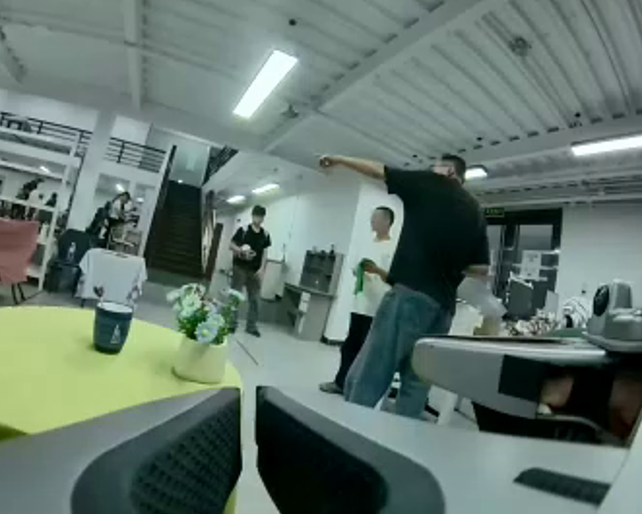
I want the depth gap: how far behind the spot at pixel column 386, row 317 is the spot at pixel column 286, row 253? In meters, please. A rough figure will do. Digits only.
4.3
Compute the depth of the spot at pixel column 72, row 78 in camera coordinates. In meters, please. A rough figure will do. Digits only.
2.9
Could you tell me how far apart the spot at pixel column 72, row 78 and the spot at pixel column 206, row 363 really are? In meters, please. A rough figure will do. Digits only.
5.0
